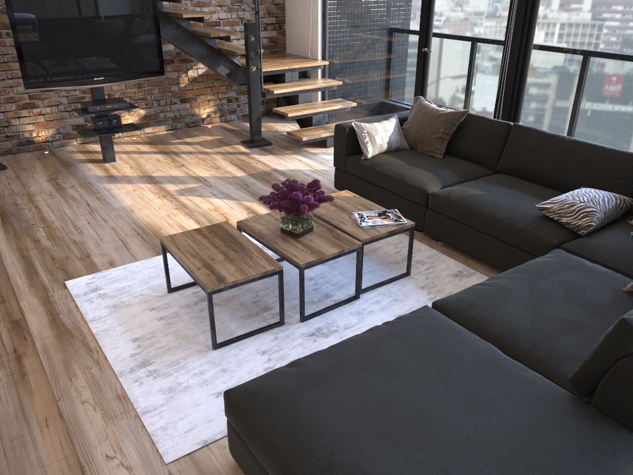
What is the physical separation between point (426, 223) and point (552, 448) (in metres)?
2.21

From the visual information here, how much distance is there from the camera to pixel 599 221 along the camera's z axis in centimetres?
299

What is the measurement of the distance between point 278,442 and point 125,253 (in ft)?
7.45

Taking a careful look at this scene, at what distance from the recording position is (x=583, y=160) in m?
3.45

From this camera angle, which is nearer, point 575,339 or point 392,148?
point 575,339

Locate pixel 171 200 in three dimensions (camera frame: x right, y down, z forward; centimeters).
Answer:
(-117, -36, 442)

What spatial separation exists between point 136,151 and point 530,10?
3839mm

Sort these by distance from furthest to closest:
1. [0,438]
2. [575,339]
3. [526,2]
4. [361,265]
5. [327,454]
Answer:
1. [526,2]
2. [361,265]
3. [0,438]
4. [575,339]
5. [327,454]

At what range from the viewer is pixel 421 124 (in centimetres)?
428

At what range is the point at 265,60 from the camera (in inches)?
246

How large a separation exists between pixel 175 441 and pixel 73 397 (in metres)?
0.56

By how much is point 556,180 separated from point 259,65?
351cm

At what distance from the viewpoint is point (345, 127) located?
423 cm

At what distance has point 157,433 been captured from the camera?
219 cm

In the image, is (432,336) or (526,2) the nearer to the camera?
(432,336)

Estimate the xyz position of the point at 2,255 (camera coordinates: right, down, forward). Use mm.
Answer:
(-2046, 60, 3568)

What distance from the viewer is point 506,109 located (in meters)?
4.45

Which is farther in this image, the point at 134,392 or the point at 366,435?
the point at 134,392

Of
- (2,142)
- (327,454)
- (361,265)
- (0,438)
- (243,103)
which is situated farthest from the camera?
(243,103)

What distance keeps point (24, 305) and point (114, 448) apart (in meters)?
1.31

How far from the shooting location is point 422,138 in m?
4.26

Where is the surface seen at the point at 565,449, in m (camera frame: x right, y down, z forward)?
(0.75, 0.61, 1.65)

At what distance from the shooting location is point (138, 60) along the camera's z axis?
495 cm
